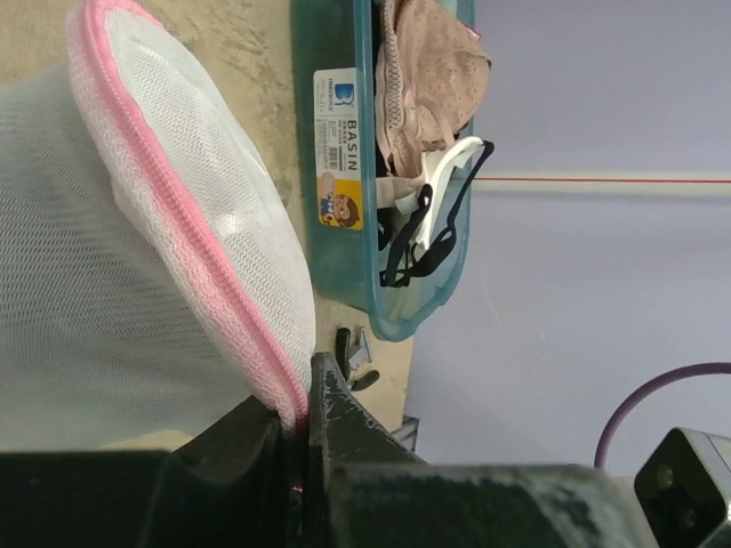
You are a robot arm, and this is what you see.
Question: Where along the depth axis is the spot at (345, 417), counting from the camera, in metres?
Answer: Roughly 0.095m

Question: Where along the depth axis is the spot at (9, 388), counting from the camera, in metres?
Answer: Roughly 0.133m

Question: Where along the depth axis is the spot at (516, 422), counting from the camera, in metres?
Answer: Roughly 0.688m

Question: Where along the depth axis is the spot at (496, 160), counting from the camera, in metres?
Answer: Roughly 0.718m

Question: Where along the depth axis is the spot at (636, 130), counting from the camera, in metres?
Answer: Roughly 0.639m

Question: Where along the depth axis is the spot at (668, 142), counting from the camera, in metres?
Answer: Roughly 0.622m

